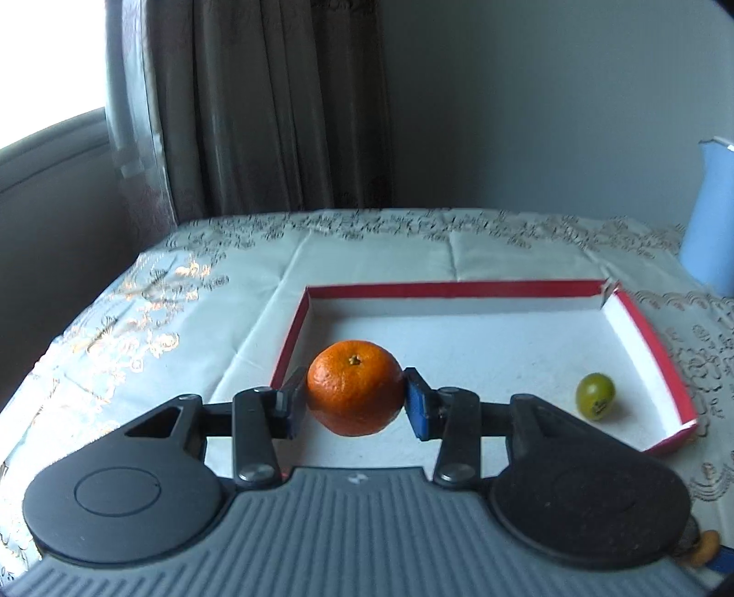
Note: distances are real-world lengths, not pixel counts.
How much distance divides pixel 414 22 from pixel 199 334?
116.1 centimetres

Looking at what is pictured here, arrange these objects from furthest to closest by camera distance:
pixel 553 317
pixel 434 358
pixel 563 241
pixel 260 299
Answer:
pixel 563 241
pixel 260 299
pixel 553 317
pixel 434 358

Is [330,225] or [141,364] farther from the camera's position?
[330,225]

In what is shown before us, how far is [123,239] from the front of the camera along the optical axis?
66.0 centimetres

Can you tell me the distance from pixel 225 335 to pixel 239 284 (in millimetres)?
93

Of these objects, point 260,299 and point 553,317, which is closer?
point 553,317

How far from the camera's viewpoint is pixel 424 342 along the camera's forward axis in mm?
289

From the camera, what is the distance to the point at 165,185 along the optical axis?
0.57m

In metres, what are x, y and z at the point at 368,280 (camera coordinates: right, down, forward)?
(0.012, -0.013, 0.382)

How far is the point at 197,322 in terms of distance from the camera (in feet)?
1.11

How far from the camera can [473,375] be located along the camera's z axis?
10.01 inches

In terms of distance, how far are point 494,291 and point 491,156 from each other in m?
0.89

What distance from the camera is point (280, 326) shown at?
1.061 feet

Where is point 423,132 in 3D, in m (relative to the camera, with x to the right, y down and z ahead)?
(0.227, -0.560, 1.093)

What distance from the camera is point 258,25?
0.59m

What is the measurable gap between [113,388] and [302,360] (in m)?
0.19

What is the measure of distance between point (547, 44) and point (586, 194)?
1.634ft

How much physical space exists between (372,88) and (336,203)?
1.457 ft

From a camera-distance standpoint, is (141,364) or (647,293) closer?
(141,364)

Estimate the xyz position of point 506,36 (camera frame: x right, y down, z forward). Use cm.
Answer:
(46.3, -79.7, 76.9)

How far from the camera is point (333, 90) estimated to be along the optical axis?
37.19 inches

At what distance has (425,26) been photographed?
0.88 meters

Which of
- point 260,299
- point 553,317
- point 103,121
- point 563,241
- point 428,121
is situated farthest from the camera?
point 428,121
